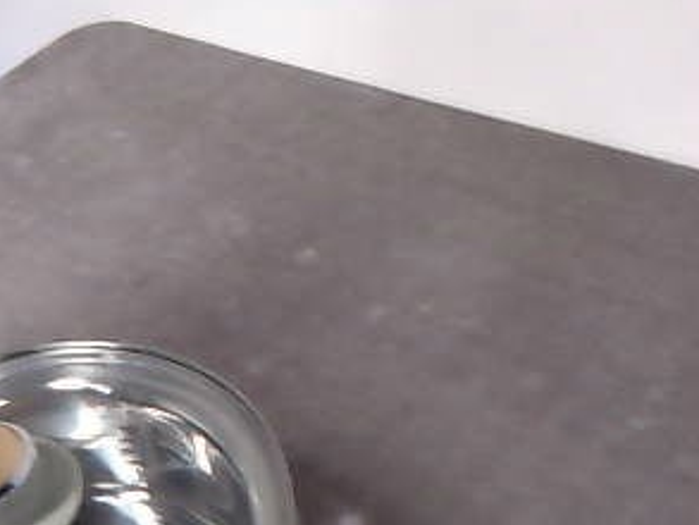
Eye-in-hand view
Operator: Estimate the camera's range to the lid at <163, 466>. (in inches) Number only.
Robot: 20.3
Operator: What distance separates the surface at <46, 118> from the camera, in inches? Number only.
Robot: 37.8
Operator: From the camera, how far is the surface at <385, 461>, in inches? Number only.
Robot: 24.7
